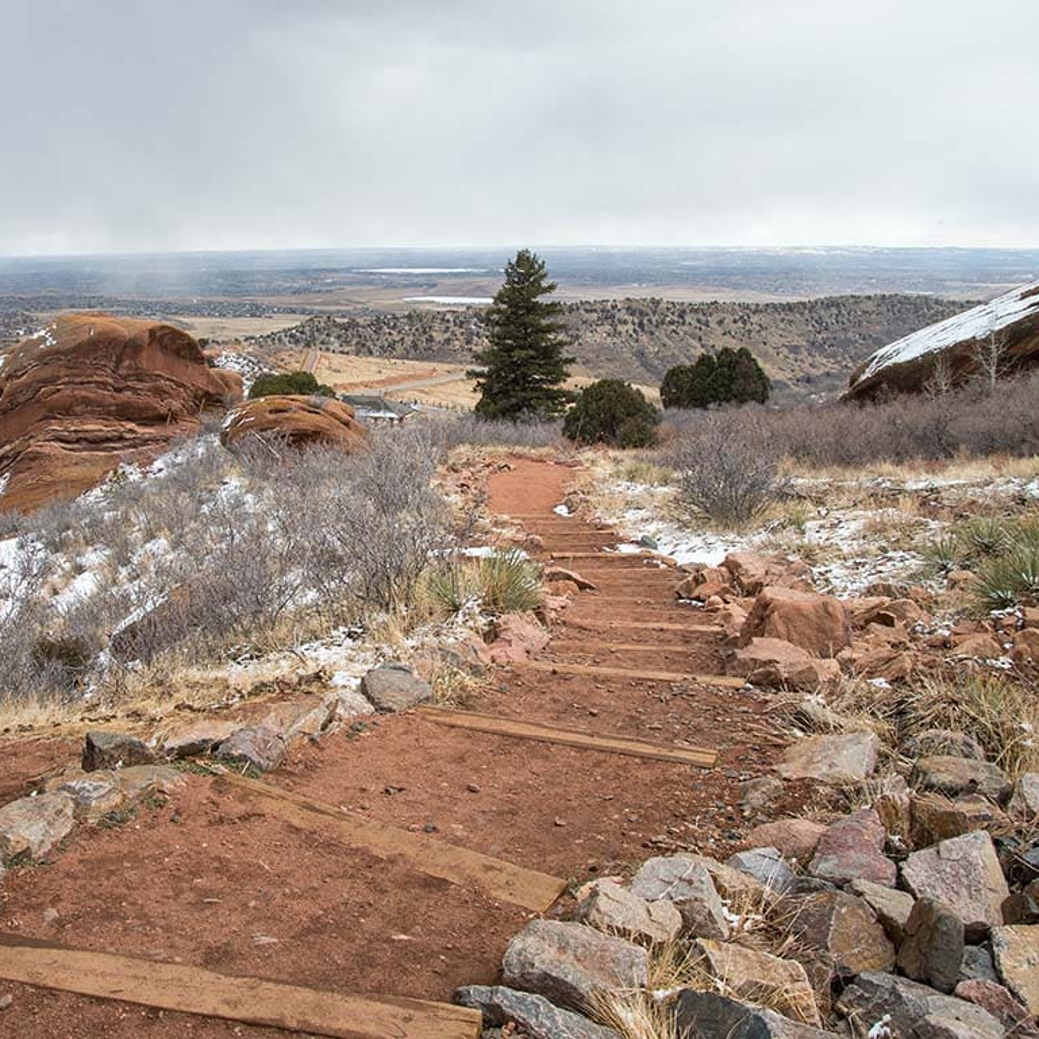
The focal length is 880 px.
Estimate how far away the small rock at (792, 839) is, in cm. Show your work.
Endpoints: (750, 829), (814, 852)
Real size ≈ 24.9 cm
Size in the image = √((814 − 750)² + (852 − 829)²) = 68 px
Distance = focal length × real size ÷ size in the image = 880 × 24.9 ÷ 68 = 322.2 cm
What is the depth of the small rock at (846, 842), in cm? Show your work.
Endpoints: (807, 866), (896, 866)
Real size ≈ 30.8 cm
Size in the image = 896 − 807 = 89 px
Distance = focal length × real size ÷ size in the image = 880 × 30.8 ÷ 89 = 304.5 cm
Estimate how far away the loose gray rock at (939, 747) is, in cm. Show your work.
Endpoints: (901, 747), (984, 748)
Real size ≈ 35.4 cm
Size in the image = √((984 − 901)² + (748 − 747)²) = 83 px
Distance = focal length × real size ÷ size in the image = 880 × 35.4 ÷ 83 = 375.3 cm
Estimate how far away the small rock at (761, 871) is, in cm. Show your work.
Endpoints: (734, 853), (791, 891)
Real size ≈ 23.4 cm
Size in the image = √((791 − 734)² + (891 − 853)²) = 69 px
Distance = focal length × real size ÷ size in the image = 880 × 23.4 ÷ 69 = 298.4 cm
